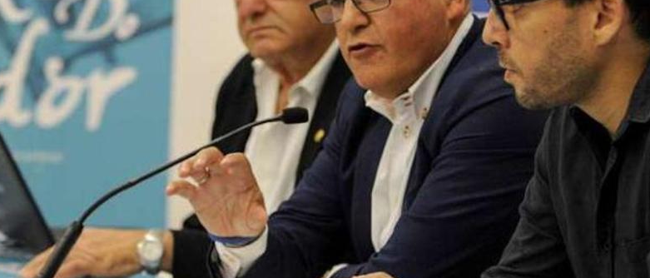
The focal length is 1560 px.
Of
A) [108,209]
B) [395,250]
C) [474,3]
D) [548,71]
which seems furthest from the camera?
[108,209]

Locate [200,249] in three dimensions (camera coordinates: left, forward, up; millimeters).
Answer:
(254, 3196, -226)

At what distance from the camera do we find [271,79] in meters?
3.76

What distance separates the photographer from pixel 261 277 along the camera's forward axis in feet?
9.07

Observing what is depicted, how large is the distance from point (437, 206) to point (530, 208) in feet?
1.15

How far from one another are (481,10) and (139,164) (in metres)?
1.61

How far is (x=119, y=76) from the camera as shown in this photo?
4.73m

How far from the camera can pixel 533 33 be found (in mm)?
1975

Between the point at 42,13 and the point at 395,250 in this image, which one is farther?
the point at 42,13

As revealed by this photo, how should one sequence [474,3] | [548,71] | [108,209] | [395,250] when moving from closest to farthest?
[548,71] → [395,250] → [474,3] → [108,209]

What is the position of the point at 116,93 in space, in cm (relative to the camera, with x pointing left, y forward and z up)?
(63, 474, 14)

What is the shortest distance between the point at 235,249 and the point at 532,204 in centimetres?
71

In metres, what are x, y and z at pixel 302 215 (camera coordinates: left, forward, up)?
(0.04, 2.98, -0.15)

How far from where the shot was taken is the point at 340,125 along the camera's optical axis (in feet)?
9.87

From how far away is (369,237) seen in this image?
2.85 m

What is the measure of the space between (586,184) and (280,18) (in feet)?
5.46

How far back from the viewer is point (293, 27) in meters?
3.57

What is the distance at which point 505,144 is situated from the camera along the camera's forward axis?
2562 millimetres

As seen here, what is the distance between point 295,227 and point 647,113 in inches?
46.1

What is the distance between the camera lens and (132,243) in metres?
3.19

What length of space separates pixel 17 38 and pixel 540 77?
118 inches

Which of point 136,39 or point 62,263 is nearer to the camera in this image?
point 62,263

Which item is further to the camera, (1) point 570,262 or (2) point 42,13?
(2) point 42,13
